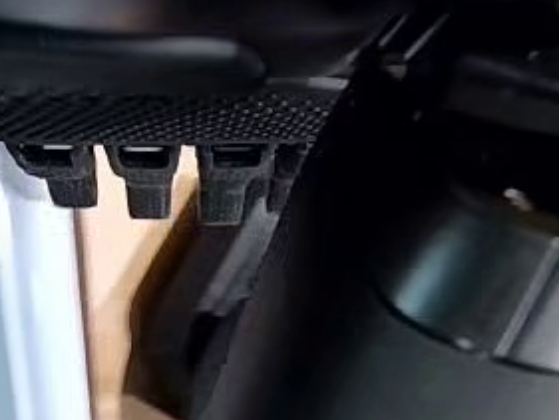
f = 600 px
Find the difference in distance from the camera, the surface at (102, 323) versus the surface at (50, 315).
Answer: ~5.6 inches
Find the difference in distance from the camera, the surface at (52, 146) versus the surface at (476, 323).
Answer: ~2.6 inches
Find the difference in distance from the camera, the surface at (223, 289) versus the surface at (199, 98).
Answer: ~12.8 inches
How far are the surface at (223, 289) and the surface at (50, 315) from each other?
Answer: ~7.0 inches
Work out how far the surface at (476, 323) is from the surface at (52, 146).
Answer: ~3.7 inches
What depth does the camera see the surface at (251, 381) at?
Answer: ~2.5 inches
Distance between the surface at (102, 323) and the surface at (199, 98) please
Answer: ~12.9 inches
